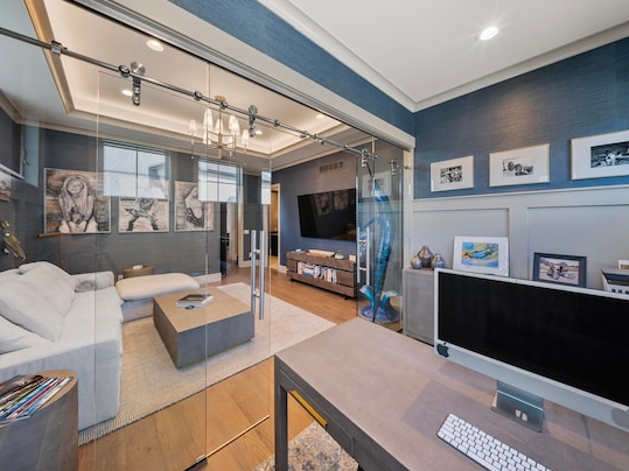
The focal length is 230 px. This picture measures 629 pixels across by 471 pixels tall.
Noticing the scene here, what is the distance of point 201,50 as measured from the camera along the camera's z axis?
1.29 m

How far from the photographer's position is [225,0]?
138 centimetres

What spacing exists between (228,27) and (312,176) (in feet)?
12.7

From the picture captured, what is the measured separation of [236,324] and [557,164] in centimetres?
337

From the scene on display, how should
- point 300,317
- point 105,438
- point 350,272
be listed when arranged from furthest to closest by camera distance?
point 350,272 → point 300,317 → point 105,438

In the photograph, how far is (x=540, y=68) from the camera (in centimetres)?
206

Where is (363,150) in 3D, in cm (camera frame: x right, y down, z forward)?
(66, -109, 301)

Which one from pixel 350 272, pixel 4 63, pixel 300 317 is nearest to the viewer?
pixel 4 63

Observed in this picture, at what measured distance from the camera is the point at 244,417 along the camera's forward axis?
1.66 m

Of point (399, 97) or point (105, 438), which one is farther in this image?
point (399, 97)

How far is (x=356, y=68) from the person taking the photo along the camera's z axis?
7.00ft

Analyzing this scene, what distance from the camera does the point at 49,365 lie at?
4.42ft

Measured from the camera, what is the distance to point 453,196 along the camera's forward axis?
2.61 m

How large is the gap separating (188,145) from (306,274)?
327cm

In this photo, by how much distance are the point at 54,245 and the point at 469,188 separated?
11.7 ft

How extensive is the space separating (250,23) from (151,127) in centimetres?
131

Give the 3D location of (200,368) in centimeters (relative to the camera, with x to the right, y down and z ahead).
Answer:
(-98, 116, 203)

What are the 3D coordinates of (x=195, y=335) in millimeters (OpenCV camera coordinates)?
(-1045, 892, 2084)

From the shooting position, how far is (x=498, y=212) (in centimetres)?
231

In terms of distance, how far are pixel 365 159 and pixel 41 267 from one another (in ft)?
10.1

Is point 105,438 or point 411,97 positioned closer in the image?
point 105,438

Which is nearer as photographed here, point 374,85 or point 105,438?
point 105,438

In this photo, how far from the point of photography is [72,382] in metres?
1.23
